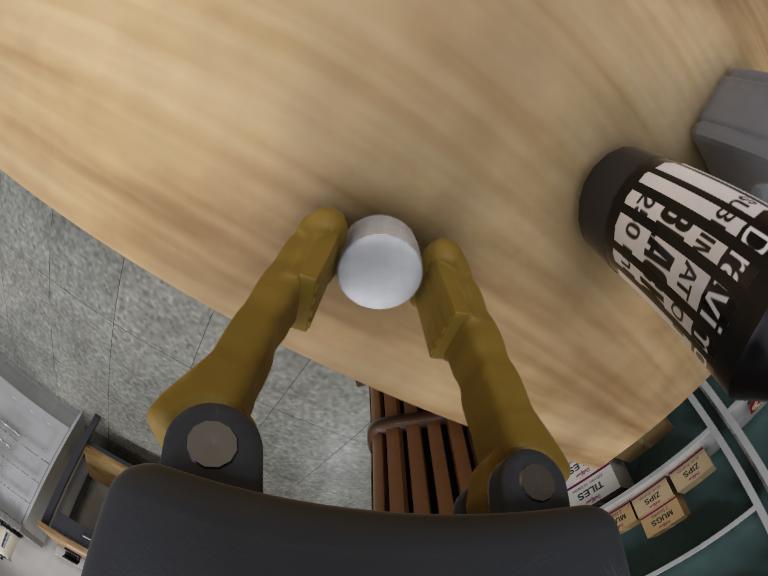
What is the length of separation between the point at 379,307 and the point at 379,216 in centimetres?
3.5

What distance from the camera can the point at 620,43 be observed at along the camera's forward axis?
98 millimetres

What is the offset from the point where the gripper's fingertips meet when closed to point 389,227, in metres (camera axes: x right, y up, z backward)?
(0.003, 0.010, 0.011)

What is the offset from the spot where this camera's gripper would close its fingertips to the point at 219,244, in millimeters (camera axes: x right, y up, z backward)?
(-71, 7, -7)

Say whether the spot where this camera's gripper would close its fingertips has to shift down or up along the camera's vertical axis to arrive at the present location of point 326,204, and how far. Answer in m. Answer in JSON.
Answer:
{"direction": "up", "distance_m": 0.021}

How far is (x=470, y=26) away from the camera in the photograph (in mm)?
100

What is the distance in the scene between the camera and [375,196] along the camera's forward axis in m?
0.135

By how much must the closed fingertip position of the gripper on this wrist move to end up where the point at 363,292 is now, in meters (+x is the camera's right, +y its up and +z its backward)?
(-0.006, -0.014, 0.007)

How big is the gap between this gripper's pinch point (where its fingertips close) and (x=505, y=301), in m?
0.069

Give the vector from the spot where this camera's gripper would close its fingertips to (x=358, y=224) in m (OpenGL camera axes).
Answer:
(-0.008, 0.012, 0.004)

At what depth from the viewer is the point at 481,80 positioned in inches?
4.38

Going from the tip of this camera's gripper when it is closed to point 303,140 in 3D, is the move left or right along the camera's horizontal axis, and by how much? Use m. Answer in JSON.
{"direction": "left", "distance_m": 0.029}

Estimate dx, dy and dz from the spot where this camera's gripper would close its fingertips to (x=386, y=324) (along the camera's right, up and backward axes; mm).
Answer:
(3, -30, -33)

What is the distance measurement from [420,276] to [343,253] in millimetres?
29

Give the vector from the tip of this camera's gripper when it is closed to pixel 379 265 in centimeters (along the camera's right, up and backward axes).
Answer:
(0.0, -0.4, 1.2)

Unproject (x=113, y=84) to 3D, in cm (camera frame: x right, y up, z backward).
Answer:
(-11.5, 8.7, -10.0)

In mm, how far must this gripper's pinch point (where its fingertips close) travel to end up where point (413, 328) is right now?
50

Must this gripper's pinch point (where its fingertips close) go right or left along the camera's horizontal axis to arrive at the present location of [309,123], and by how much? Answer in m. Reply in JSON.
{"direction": "left", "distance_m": 0.026}

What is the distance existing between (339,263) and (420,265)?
0.094ft

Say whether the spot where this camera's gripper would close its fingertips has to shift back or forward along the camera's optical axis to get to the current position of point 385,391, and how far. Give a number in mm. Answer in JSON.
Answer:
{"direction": "forward", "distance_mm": 58}
